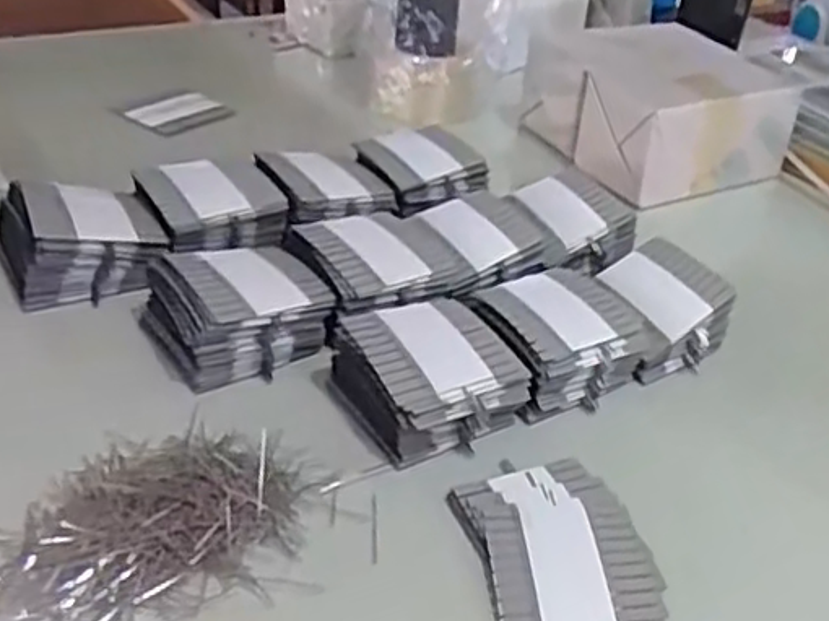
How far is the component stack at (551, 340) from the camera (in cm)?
60.4
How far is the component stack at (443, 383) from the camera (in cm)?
55.1
